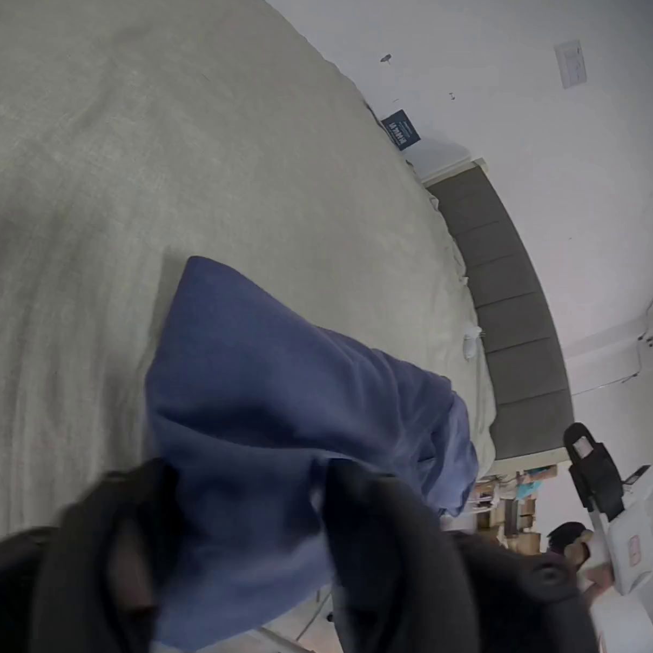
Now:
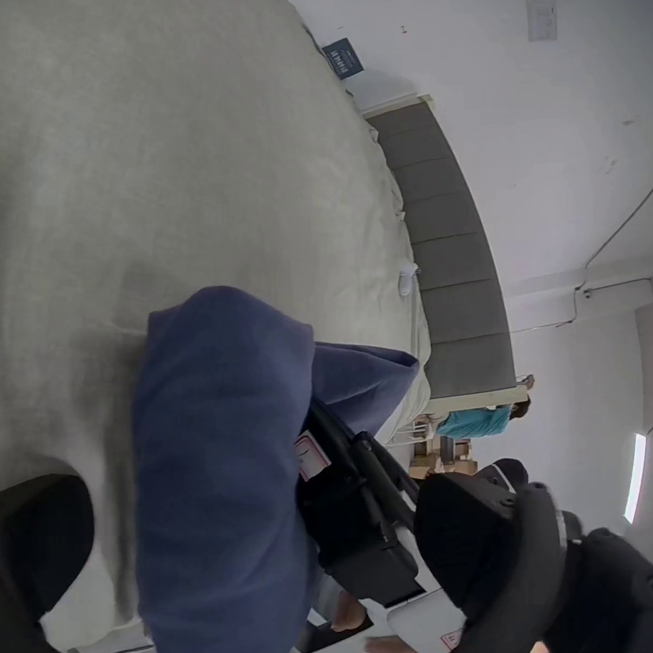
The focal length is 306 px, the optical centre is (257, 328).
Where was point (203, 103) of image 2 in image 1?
[309, 196]
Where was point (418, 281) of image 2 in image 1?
[482, 343]
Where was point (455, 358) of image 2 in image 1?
[519, 418]
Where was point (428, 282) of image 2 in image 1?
[492, 344]
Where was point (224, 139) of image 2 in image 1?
[325, 224]
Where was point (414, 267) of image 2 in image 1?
[478, 330]
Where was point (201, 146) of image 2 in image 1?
[311, 230]
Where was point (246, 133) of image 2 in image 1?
[338, 218]
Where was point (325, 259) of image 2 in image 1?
[399, 321]
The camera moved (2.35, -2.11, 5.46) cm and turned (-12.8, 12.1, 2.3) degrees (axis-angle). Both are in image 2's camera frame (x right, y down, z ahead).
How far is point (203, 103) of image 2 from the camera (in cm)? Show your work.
Match in image 1: (309, 196)
Lens distortion: too large to triangulate
Depth ≈ 15.7 cm
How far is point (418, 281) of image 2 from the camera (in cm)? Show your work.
Match in image 1: (482, 343)
Lens distortion: too large to triangulate
Depth ≈ 85.5 cm
